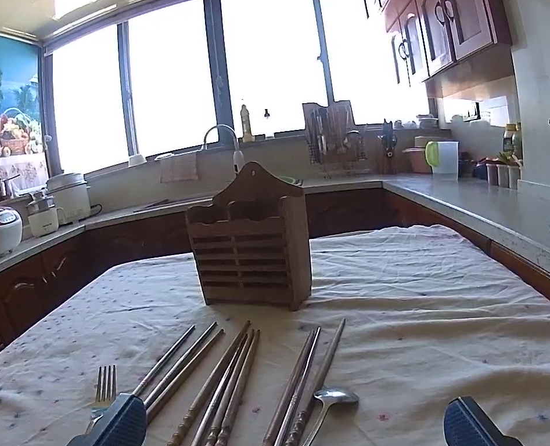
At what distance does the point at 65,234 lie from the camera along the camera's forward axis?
145.6 cm

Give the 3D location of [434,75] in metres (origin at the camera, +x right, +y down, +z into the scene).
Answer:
(0.674, -0.682, 1.369)

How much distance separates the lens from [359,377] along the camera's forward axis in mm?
272

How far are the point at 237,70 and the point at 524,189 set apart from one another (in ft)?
6.02

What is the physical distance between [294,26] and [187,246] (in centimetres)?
156.9

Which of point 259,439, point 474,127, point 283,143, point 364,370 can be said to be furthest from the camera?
point 283,143

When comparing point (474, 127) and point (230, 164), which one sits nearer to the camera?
point (474, 127)

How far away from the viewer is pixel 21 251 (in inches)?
46.73

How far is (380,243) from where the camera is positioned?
2.194ft

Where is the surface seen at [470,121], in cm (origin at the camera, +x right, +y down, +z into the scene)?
(99.4, -57.8, 162.9)

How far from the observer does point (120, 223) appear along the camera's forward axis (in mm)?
1604

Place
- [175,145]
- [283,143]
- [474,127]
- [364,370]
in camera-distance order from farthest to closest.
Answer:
[175,145] > [283,143] > [474,127] > [364,370]

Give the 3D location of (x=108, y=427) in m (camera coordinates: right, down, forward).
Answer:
(-0.045, 0.051, 0.075)

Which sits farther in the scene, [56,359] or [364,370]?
[56,359]

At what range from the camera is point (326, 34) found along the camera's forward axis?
2078mm

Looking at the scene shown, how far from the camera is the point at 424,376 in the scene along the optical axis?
254 mm

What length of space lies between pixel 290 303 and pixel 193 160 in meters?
1.77

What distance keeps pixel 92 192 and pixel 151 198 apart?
460 millimetres

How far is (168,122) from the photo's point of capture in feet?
7.43

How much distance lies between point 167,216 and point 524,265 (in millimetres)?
1433

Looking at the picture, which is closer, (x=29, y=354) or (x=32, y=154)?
(x=29, y=354)

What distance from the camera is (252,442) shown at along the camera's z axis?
0.21m

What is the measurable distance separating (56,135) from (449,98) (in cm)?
267.1
